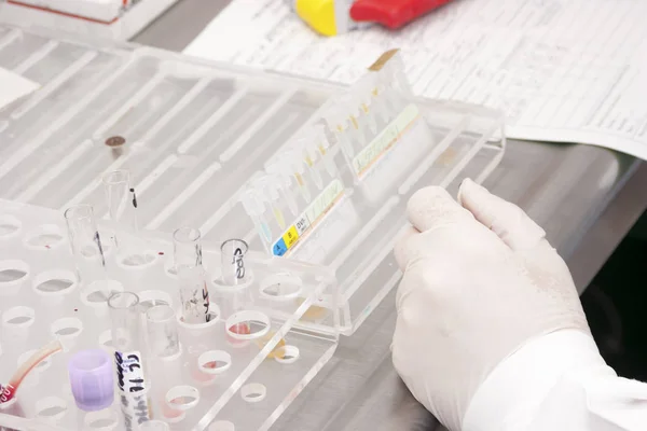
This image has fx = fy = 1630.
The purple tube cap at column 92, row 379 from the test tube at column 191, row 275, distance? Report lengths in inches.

About 2.6 inches, straight-line.

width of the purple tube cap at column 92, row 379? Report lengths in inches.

Around 0.7 inches across.

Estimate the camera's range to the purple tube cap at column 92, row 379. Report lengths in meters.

Estimated at 0.633 meters.

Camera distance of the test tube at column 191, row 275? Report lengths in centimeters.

Somewhere near 67.2 centimeters.

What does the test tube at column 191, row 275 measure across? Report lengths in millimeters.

11 millimeters wide.

